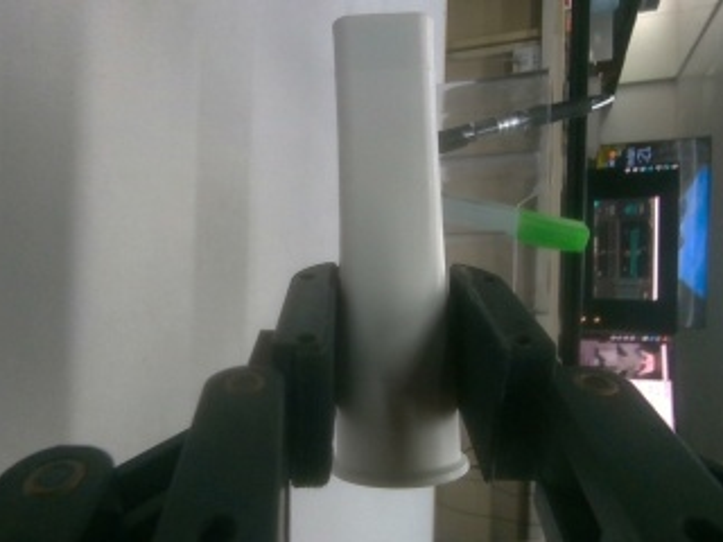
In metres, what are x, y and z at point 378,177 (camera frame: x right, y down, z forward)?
(0.003, -0.015, 0.079)

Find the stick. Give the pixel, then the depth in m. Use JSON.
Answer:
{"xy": [389, 226], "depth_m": 0.078}

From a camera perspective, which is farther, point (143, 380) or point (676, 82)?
point (676, 82)

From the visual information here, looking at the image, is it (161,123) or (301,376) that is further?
(161,123)

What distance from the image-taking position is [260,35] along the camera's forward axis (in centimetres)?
19.3

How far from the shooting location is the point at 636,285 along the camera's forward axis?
1394 mm

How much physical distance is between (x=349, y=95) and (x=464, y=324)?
0.042 metres

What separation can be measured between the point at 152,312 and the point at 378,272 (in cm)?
9.2

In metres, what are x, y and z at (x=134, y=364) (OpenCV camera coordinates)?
(-0.064, 0.027, 0.137)

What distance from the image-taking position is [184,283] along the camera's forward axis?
15.5 cm

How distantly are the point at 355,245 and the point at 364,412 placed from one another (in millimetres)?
27

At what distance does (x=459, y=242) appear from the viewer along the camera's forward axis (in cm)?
26.3

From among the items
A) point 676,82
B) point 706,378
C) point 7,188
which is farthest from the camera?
point 676,82

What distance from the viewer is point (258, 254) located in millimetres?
194

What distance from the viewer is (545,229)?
282 millimetres

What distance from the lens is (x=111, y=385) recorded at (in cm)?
13.0

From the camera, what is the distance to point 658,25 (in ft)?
9.946

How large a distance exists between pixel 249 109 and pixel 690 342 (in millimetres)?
3366
